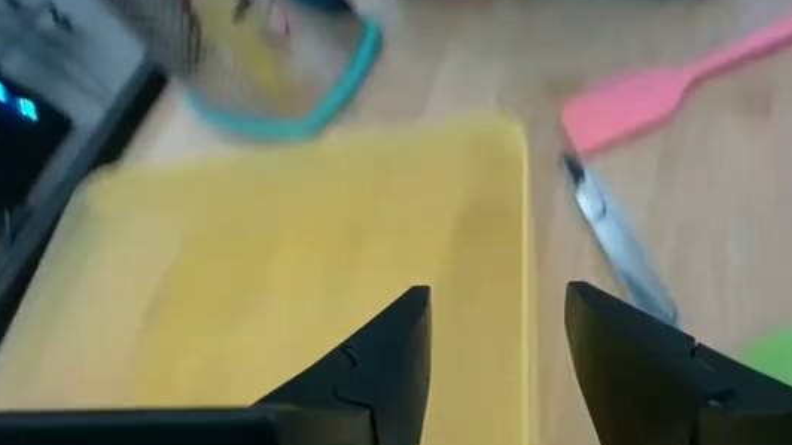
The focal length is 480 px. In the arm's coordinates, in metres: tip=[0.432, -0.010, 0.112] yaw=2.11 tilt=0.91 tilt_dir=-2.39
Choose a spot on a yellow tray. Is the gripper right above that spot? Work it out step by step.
Yellow tray: at (225, 262)
Spot straight below the gripper: (546, 394)
Offset right in the picture ≈ -0.186 m
Offset up in the picture ≈ 0.088 m
Picture right, in the arm's axes = (cos(yaw), sin(yaw)) = (cos(2.11), sin(2.11)) = (-0.513, 0.858)
Picture up, in the arm's axes = (-sin(yaw), cos(yaw)) = (-0.858, -0.513)
Move = offset right × picture right + offset up × picture up = -0.186 × (-0.513, 0.858) + 0.088 × (-0.858, -0.513) = (0.020, -0.205) m
Target = tip + move = (0.432, -0.010) + (0.020, -0.205) = (0.452, -0.215) m
Length of the move = √(0.020² + (-0.205)²) = 0.206 m
Lined up (within 0.02 m)? 0.206 ≥ 0.02, so no
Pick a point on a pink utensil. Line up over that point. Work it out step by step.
Pink utensil: at (618, 109)
Spot straight below the gripper: (546, 394)
Offset right in the picture ≈ 0.054 m
Offset up in the picture ≈ 0.141 m
Picture right, in the arm's axes = (cos(yaw), sin(yaw)) = (cos(2.11), sin(2.11)) = (-0.513, 0.858)
Picture up, in the arm's axes = (-sin(yaw), cos(yaw)) = (-0.858, -0.513)
Move = offset right × picture right + offset up × picture up = 0.054 × (-0.513, 0.858) + 0.141 × (-0.858, -0.513) = (-0.149, -0.026) m
Target = tip + move = (0.432, -0.010) + (-0.149, -0.026) = (0.283, -0.036) m
Length of the move = √((-0.149)² + (-0.026)²) = 0.151 m
Lined up before moving (within 0.02 m)? 0.151 ≥ 0.02, so no
